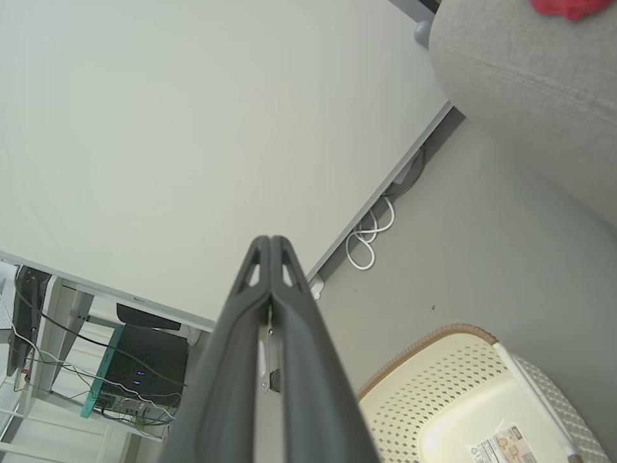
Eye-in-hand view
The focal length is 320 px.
Which is closest to the camera between pixel (249, 198) and pixel (557, 98)? Answer: pixel (557, 98)
Which is closest to the camera between pixel (477, 245) and pixel (529, 135)? Answer: pixel (529, 135)
Which is closest to the camera between pixel (64, 439) and pixel (554, 40)? Answer: pixel (554, 40)
So how far away from us is pixel (579, 166) in this picture in centimeters? Leave out the unit. Answer: 23.6
